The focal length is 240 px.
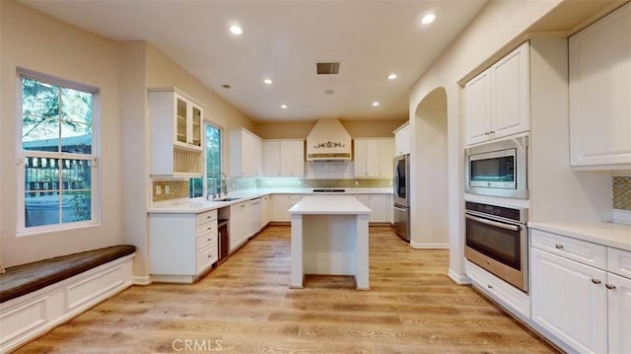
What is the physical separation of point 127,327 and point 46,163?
1817mm

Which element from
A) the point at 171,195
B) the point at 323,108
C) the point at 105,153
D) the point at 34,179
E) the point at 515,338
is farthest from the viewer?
the point at 323,108

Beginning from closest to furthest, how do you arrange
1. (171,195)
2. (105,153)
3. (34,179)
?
(34,179) < (105,153) < (171,195)

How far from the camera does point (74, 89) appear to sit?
8.64 ft

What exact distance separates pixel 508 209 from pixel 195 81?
4.40 meters

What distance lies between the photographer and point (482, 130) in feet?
7.94

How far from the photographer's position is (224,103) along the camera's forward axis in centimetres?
499

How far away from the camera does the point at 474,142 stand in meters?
2.55

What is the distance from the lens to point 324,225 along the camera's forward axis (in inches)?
122

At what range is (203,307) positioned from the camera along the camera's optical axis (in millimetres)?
2379

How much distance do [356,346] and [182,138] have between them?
3.04m

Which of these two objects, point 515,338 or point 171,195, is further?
point 171,195

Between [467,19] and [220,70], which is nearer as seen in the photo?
[467,19]

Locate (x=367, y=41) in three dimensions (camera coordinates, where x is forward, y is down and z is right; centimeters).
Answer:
(290, -161, 62)

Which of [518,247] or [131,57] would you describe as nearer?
[518,247]

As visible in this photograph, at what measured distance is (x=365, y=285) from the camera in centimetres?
272

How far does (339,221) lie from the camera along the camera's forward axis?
3.05 metres

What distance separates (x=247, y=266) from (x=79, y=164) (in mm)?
2289

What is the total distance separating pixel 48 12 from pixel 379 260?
4681mm

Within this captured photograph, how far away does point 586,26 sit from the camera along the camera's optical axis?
1.79 m

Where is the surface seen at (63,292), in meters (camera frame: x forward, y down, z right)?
(2.12, 1.01, -2.20)

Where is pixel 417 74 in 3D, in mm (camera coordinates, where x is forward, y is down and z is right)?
(3814, -1607, 1599)

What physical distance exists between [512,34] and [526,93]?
0.50 metres
